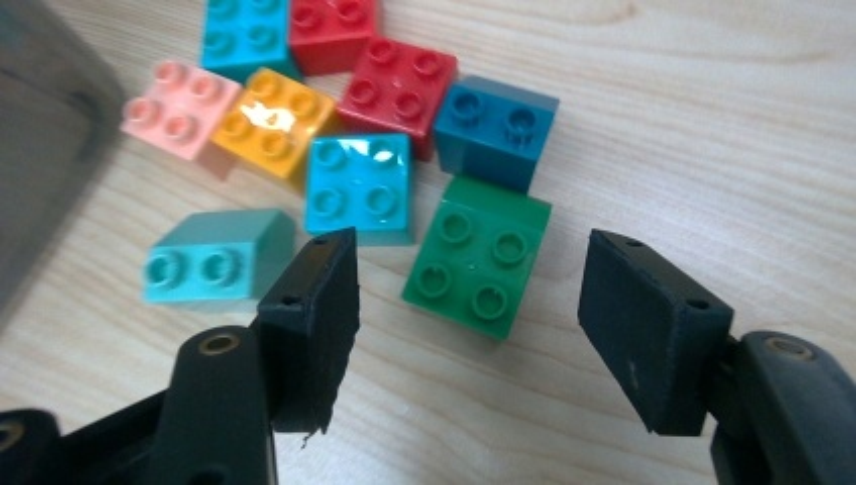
The move from the dark blue brick at <499, 120> to the teal brick at <217, 255> in camera left/right, up/down and forward/back is 0.079 metres left, 0.039 metres down and 0.007 metres back.
Which way the teal brick at <217, 255> moves to reach the green brick at <479, 255>, left or right in the image: right.
In the photo, the orange brick at <273, 122> appears, relative to the dark blue brick at <499, 120>, more to the left.
If the light blue brick at <360, 186> were picked up and set down at the dark blue brick at <499, 120>, it would have traveled across the image to the right.
Horizontally in the image, the dark blue brick at <499, 120> is, relative to the pink brick at <178, 112>, to the right.
The way the green brick at <479, 255> must go, vertically in the frame, to land at the pink brick at <178, 112> is up.
